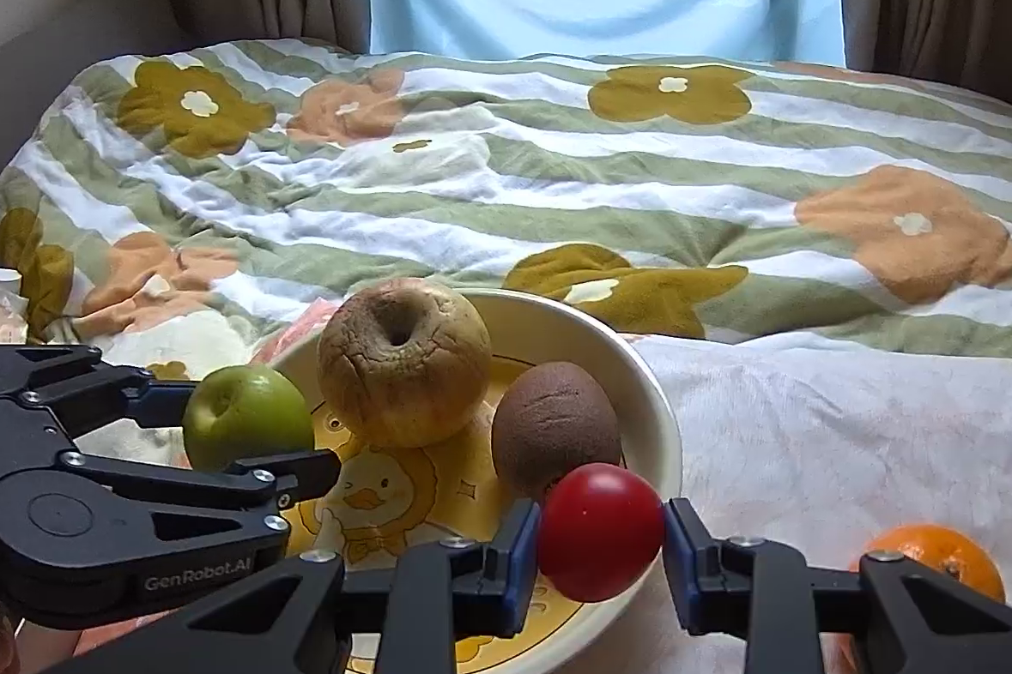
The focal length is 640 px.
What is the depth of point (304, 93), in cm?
109.7
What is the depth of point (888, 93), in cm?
94.0
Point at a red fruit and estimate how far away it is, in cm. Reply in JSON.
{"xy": [604, 518], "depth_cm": 13.5}
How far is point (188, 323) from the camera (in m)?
0.636
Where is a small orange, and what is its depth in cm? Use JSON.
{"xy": [933, 545], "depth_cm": 18.0}
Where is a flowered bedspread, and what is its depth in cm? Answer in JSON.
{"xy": [203, 193], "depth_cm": 85.4}
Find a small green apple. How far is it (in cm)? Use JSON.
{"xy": [242, 410], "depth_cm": 19.6}
